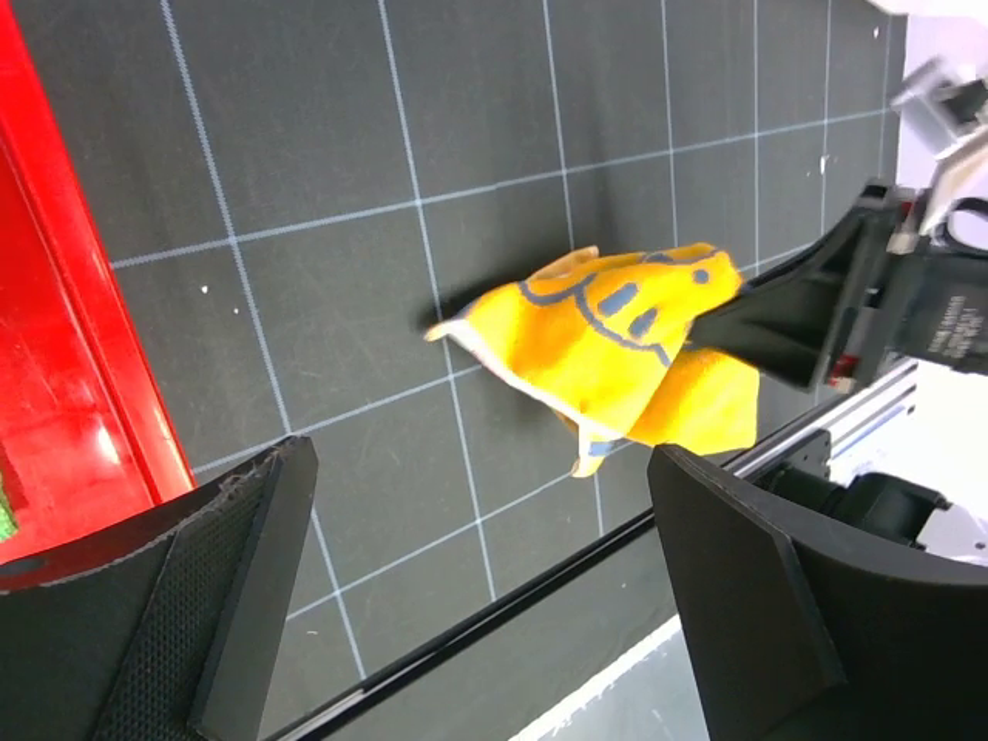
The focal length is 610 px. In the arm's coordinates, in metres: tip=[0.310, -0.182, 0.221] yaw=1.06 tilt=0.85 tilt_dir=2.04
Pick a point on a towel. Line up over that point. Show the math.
Towel: pixel (584, 335)
Spot straight below the gripper: (272, 341)
Gap right in the picture ≈ 0.152 m
Gap up in the picture ≈ 0.000 m
Picture right, in the arm's axes = (cos(yaw), sin(yaw)) = (cos(1.06), sin(1.06)) = (0.489, 0.872)
Picture up, in the arm's axes = (-sin(yaw), cos(yaw)) = (-0.872, 0.489)
Move = gap right · picture right + gap up · picture up = 0.152 · (0.489, 0.872) + 0.000 · (-0.872, 0.489) = (0.074, 0.133) m
New position = tip + move = (0.310, -0.182) + (0.074, 0.133) = (0.384, -0.049) m
Distance to move = √(0.074² + 0.133²) = 0.152 m
Lined up to begin with (within 0.02 m)? 0.152 ≥ 0.02, so no
